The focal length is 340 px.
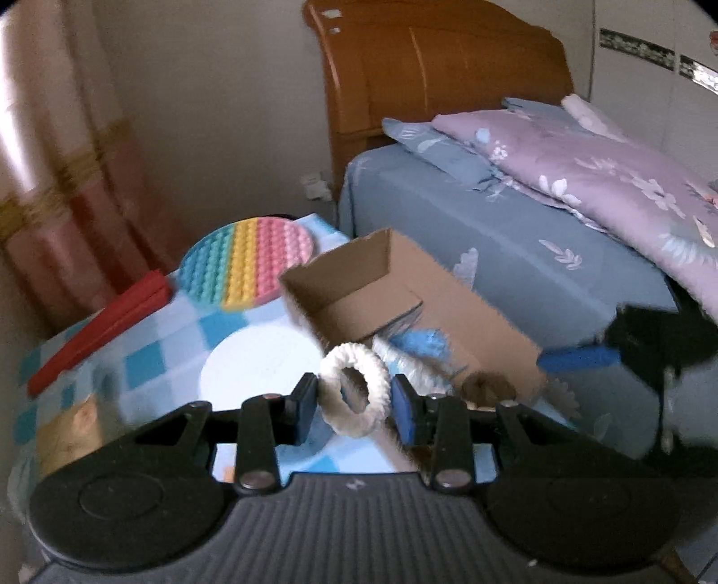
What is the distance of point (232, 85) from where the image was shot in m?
0.827

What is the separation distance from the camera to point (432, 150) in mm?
885

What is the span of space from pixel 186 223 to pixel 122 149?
410mm

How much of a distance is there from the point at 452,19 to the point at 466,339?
1341 millimetres

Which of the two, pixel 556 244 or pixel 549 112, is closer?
pixel 556 244

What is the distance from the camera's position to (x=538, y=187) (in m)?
0.704

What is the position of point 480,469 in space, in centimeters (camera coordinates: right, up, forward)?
(9.5, -12.9, 21.9)

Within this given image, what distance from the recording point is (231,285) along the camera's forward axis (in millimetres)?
388

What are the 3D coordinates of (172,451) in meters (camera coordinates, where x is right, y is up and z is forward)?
(-0.041, -0.034, 0.061)

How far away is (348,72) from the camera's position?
0.850 metres

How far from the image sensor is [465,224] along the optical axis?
27.46 inches

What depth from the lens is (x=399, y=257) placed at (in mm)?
354

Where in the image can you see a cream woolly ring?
(354, 389)

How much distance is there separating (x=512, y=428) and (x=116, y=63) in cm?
111.8

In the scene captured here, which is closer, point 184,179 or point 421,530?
point 421,530

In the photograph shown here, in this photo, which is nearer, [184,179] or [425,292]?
[425,292]

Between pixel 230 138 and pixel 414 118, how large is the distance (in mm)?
631

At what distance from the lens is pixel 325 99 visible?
100.4 centimetres
